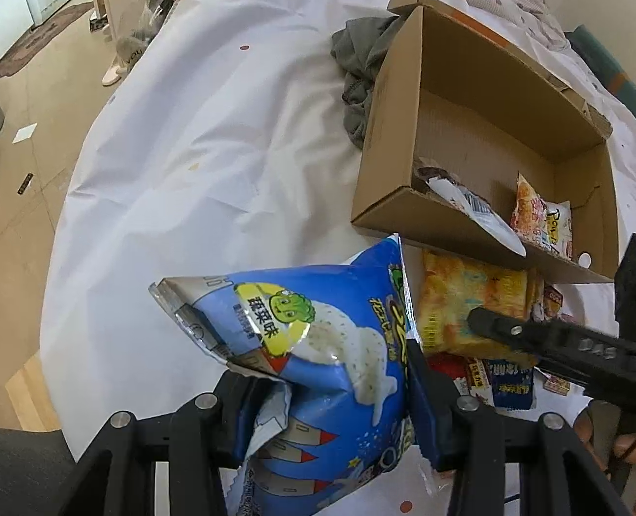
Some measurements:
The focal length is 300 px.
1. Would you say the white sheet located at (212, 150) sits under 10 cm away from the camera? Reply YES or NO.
NO
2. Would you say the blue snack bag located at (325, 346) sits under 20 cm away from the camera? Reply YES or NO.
YES
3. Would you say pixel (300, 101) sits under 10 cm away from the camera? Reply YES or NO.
NO
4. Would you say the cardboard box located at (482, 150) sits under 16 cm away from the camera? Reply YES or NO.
NO
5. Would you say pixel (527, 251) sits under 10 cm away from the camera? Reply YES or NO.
NO
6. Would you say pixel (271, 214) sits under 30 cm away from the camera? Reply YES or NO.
YES
